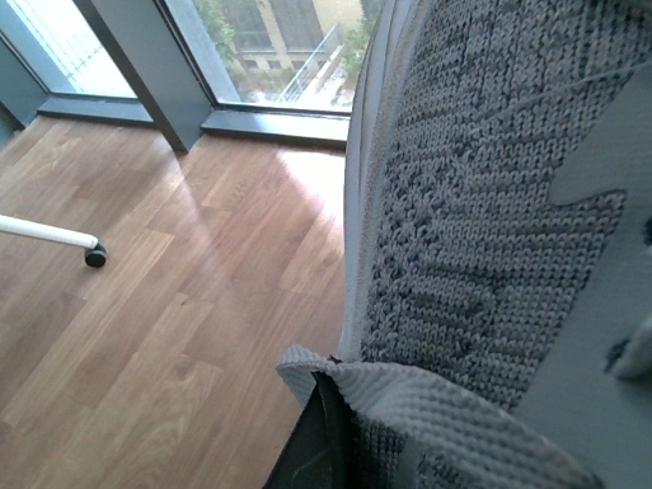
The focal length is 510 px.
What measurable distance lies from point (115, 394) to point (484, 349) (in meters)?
1.006

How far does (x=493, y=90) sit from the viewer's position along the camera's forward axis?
8.8cm

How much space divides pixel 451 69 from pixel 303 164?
1184 millimetres

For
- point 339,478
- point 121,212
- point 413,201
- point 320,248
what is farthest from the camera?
point 121,212

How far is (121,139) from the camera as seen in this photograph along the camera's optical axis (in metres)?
1.611

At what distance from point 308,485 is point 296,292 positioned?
92.9 centimetres

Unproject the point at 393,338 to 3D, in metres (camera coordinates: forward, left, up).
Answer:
(0.088, -0.012, -0.016)

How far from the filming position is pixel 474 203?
82 mm

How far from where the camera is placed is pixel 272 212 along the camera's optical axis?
1.175 m

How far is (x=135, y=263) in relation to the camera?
118.1 cm

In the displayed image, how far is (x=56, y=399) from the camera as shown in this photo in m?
0.978

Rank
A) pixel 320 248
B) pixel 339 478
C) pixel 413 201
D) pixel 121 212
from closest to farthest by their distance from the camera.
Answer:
pixel 339 478
pixel 413 201
pixel 320 248
pixel 121 212

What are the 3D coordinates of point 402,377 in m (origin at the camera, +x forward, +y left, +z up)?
(0.076, -0.011, -0.020)

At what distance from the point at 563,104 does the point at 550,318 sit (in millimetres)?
32

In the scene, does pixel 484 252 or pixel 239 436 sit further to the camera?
pixel 239 436

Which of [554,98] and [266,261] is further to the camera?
[266,261]

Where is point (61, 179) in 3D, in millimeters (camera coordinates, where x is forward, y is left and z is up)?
(1547, 814, 199)

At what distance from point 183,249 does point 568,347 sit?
3.809 feet

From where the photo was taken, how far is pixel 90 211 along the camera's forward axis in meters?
1.384

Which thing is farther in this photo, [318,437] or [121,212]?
[121,212]

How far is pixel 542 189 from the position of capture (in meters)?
0.076

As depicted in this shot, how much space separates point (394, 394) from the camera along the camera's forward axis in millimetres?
74

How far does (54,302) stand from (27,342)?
10.7cm
